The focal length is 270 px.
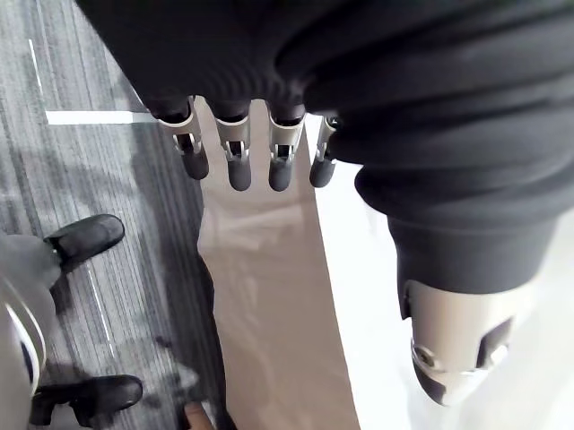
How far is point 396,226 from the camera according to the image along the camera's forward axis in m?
0.08

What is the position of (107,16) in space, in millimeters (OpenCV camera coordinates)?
(-43, -48, 62)

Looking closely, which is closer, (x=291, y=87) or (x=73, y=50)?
(x=291, y=87)

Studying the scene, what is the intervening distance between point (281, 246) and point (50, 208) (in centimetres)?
49.7

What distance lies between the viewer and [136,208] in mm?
595

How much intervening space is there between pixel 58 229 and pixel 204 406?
51.3 cm

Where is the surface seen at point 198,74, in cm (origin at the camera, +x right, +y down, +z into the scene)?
(-2.7, -4.2, 7.6)

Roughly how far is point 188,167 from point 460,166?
0.458 ft

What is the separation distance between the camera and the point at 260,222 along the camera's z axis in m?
0.36

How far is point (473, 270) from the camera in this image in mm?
67

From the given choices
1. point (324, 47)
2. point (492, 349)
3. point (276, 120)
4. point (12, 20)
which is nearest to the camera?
point (324, 47)

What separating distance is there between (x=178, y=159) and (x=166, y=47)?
0.62 metres

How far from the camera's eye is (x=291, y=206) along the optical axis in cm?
29.6

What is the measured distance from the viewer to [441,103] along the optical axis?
4.9 cm

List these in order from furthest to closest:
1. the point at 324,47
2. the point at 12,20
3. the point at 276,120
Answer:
the point at 12,20 → the point at 276,120 → the point at 324,47

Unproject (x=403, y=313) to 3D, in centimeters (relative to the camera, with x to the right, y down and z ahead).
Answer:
(3.9, 3.2, 9.8)

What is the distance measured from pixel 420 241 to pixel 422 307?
2.4cm

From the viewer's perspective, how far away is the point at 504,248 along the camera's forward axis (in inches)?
2.44

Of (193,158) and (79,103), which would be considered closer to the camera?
(193,158)

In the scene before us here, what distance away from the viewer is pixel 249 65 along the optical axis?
69 mm

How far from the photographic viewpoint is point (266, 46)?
6.1cm

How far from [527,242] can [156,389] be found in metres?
0.75
